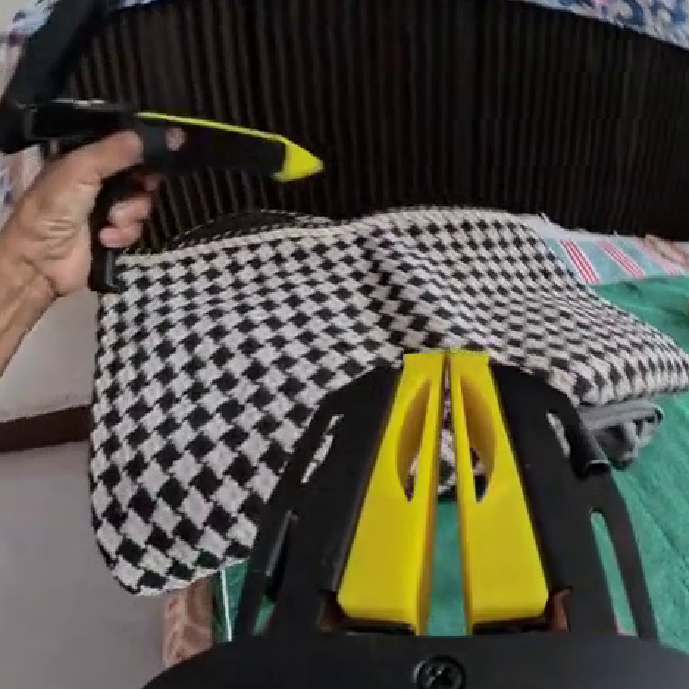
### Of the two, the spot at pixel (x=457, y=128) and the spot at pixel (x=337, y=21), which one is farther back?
the spot at pixel (x=457, y=128)

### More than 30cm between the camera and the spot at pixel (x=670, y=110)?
yes

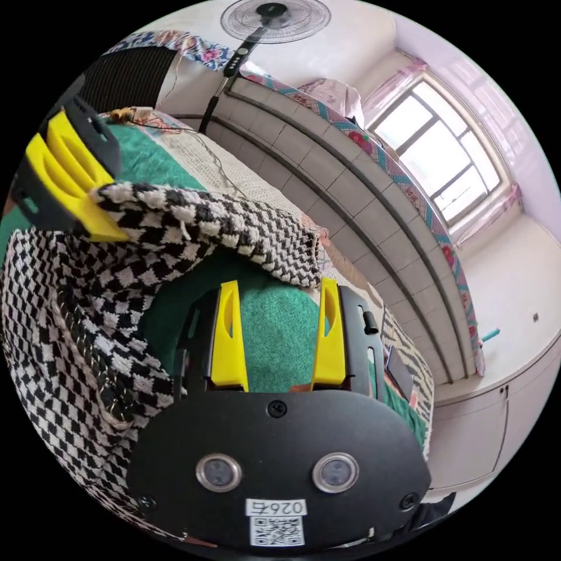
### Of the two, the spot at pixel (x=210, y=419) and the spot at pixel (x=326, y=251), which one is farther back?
the spot at pixel (x=326, y=251)

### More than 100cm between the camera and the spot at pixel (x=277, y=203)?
no

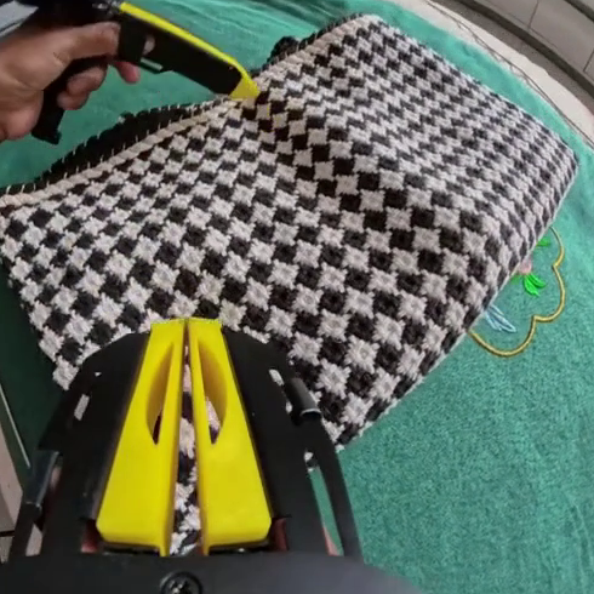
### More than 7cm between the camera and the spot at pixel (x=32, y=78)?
yes

